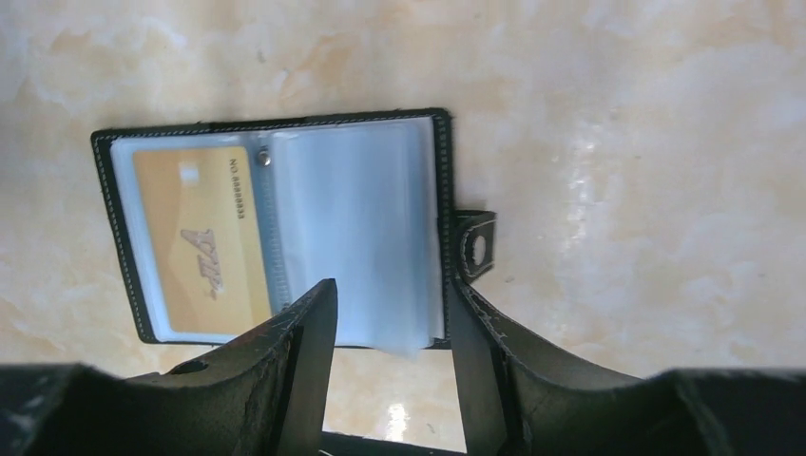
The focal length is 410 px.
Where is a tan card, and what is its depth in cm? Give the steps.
Pixel: (194, 180)
Opposite edges: (189, 149), (216, 332)
Apparent size = sqrt((216 - 189)**2 + (332 - 149)**2) = 185 px
Real size ~ 8.4 cm
Distance from the camera = focal length * real size / apparent size = 410 * 8.4 / 185 = 18.6 cm
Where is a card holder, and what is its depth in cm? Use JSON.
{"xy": [261, 206], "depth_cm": 17.6}
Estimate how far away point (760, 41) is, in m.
0.144
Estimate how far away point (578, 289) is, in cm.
17.4
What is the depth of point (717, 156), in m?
0.154
